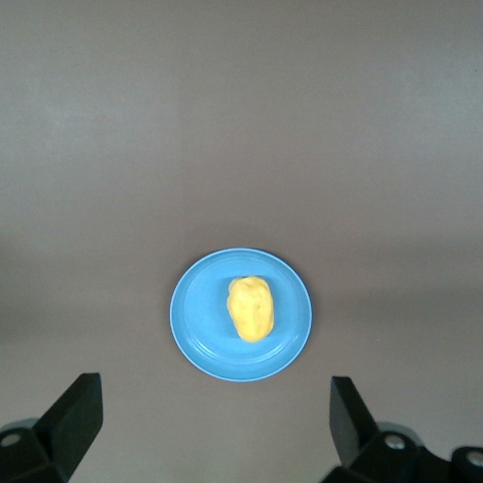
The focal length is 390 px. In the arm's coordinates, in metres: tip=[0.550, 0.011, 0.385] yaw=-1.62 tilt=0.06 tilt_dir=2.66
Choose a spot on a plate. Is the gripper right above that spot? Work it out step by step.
Plate: pixel (202, 326)
Spot straight below the gripper: (241, 238)
Gap right in the picture: about -0.058 m
Gap up in the picture: about -0.129 m
Picture right, in the arm's axes = (cos(yaw), sin(yaw)) = (cos(-1.62), sin(-1.62)) = (-0.049, -0.999)
Picture up, in the arm's axes = (-sin(yaw), cos(yaw)) = (0.999, -0.049)
Move = gap right * picture right + gap up * picture up = -0.058 * (-0.049, -0.999) + (-0.129) * (0.999, -0.049) = (-0.126, 0.064) m
Target = tip + move = (0.550, 0.011) + (-0.126, 0.064) = (0.424, 0.075) m
Distance to move = sqrt((-0.126)^2 + 0.064^2) = 0.141 m
Lined up (within 0.02 m)? 0.141 >= 0.02, so no
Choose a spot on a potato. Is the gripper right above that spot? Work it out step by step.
Potato: pixel (251, 307)
Spot straight below the gripper: (241, 238)
Gap right in the picture: about 0.012 m
Gap up in the picture: about -0.083 m
Picture right, in the arm's axes = (cos(yaw), sin(yaw)) = (cos(-1.62), sin(-1.62)) = (-0.049, -0.999)
Picture up, in the arm's axes = (-sin(yaw), cos(yaw)) = (0.999, -0.049)
Move = gap right * picture right + gap up * picture up = 0.012 * (-0.049, -0.999) + (-0.083) * (0.999, -0.049) = (-0.084, -0.008) m
Target = tip + move = (0.550, 0.011) + (-0.084, -0.008) = (0.466, 0.003) m
Distance to move = sqrt((-0.084)^2 + (-0.008)^2) = 0.084 m
Lined up (within 0.02 m)? 0.084 >= 0.02, so no
